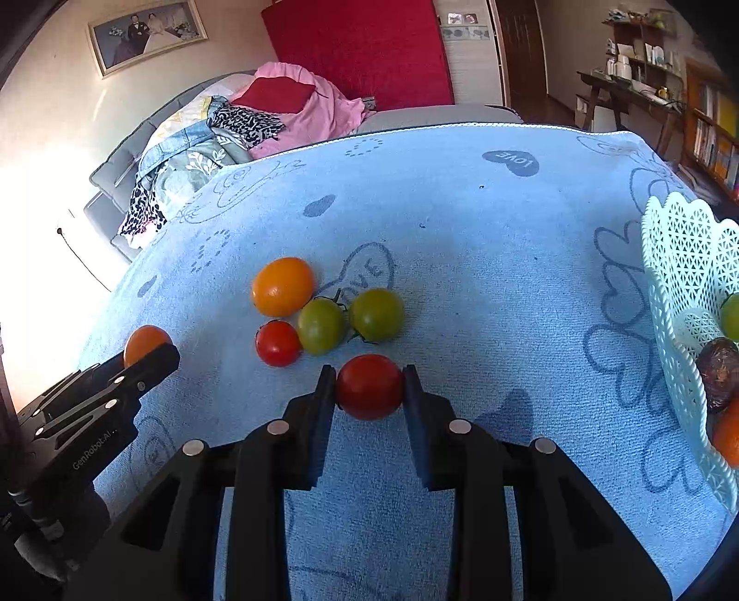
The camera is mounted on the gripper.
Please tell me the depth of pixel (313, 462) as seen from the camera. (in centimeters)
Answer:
Looks like 6.8 cm.
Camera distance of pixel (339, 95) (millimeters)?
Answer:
That's 1687 mm.
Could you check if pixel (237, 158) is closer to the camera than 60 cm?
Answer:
no
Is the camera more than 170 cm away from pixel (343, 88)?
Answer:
yes
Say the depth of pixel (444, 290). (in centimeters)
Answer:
It's 17.1 cm away.
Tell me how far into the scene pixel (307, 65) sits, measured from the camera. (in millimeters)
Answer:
Around 2228 mm.
